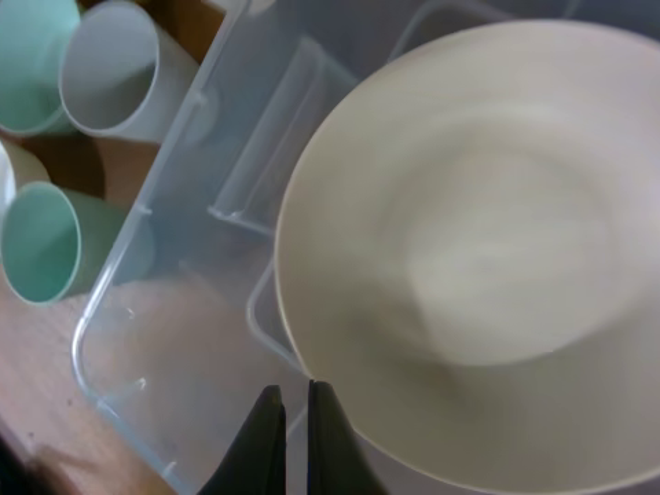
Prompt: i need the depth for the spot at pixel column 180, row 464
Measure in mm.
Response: 325 millimetres

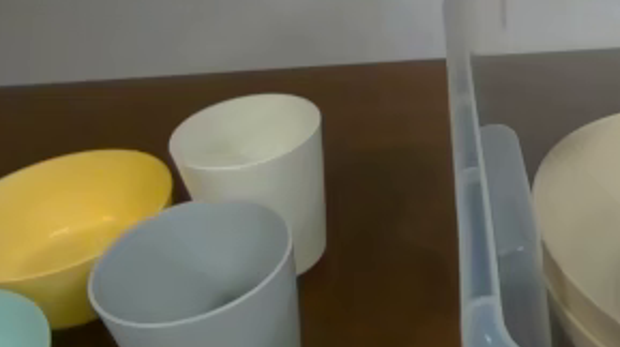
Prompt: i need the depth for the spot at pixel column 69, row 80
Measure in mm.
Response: 717 millimetres

